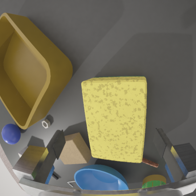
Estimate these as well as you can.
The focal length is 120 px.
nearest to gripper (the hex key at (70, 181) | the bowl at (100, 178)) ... bowl
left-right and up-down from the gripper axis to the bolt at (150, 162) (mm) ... right 70, down 86
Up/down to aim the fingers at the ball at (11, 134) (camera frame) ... down
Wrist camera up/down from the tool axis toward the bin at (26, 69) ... up
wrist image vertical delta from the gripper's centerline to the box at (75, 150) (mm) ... down 73
